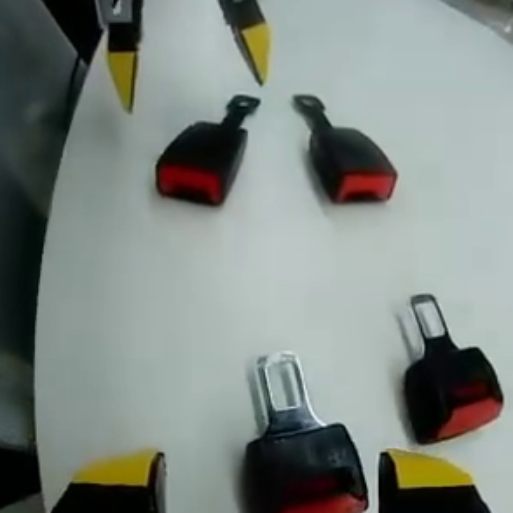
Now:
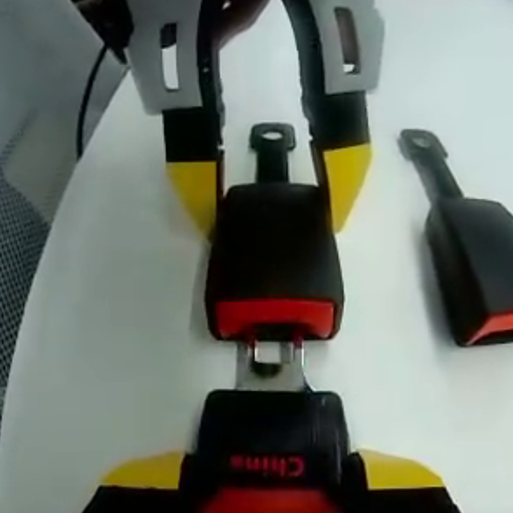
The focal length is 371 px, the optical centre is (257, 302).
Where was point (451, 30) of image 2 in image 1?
[345, 23]
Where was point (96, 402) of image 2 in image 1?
[109, 248]
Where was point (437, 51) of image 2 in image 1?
[329, 41]
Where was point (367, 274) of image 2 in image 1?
[271, 173]
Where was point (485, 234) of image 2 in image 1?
[345, 143]
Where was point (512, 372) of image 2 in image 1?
[373, 221]
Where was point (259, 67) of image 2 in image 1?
[191, 59]
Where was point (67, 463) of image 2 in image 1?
[90, 285]
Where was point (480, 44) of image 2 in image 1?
[369, 32]
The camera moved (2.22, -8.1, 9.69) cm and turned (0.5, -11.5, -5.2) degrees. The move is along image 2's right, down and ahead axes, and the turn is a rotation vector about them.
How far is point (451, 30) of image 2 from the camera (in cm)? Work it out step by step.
In image 1: (345, 23)
Lens distortion: too large to triangulate
Depth ≈ 35.6 cm
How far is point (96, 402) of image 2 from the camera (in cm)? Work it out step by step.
In image 1: (109, 248)
Lens distortion: too large to triangulate
Depth ≈ 14.2 cm
